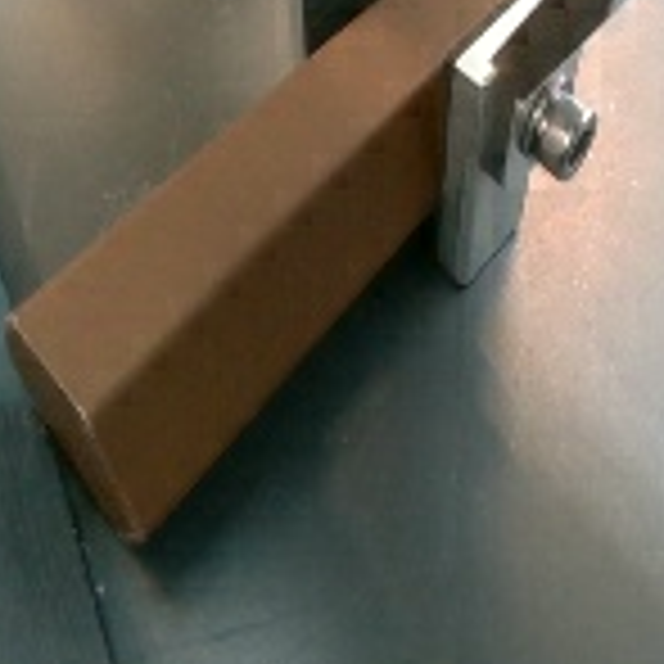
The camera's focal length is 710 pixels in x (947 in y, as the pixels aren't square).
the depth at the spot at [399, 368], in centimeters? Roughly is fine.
around 13 cm
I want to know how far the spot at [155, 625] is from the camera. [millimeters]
around 109 mm
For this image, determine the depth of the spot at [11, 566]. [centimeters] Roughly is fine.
around 10 cm
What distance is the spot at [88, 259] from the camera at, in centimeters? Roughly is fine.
around 11 cm
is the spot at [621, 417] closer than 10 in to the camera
yes
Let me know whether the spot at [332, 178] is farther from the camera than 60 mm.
yes
